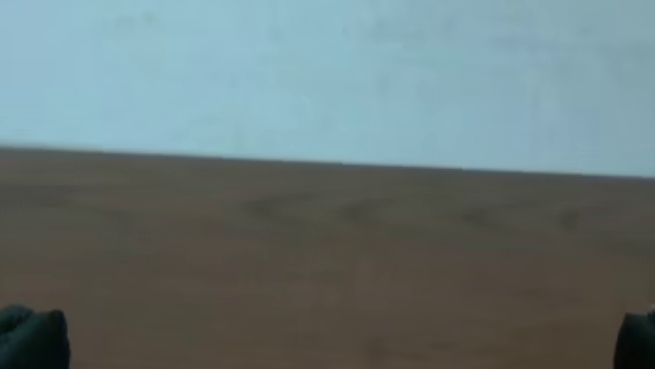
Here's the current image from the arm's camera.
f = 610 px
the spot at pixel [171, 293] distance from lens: 45cm.
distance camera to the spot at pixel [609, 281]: 49cm.
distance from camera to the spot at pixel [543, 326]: 44cm.
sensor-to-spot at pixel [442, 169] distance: 66cm.
